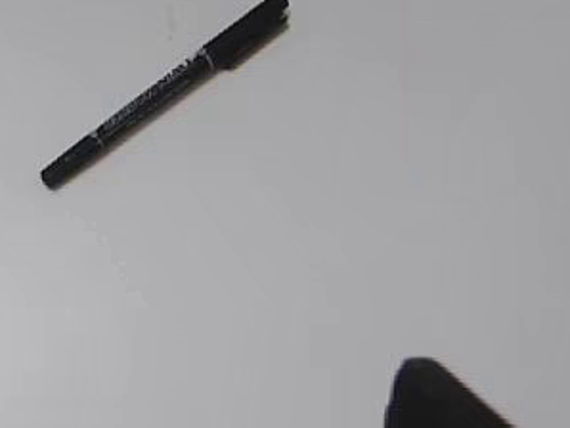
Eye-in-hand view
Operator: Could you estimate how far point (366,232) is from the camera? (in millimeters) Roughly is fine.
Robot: 376
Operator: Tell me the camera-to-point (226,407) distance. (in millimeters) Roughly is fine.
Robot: 335
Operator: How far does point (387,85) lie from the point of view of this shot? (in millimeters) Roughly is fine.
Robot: 413
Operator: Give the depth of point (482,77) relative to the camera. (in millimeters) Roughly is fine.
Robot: 420
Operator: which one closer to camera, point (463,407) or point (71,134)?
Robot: point (463,407)
